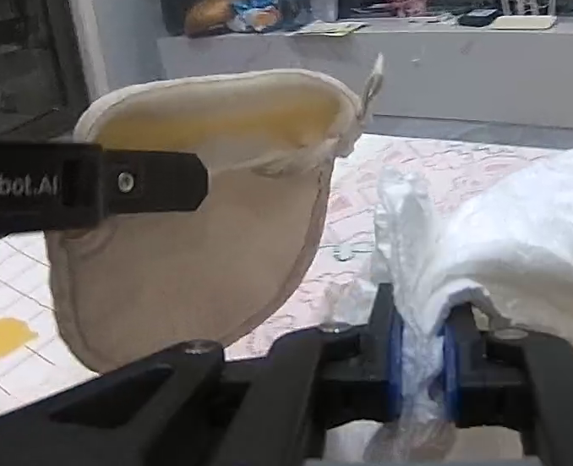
Kindly provide the distance between the crumpled white plastic bag at (553, 233) and point (300, 312). Use feet. Leave out the unit. Answer: 1.2
How far is the crumpled white plastic bag at (553, 233) from where the picture was taken in feet? Leave out the unit. Answer: 0.4
Checking: how far is point (267, 13) from my camera right now in feet? Leave out the unit. Answer: 7.5
Please tell me the depth of point (352, 46) as seen from the camera. Use feet. Leave out the unit. Answer: 6.7
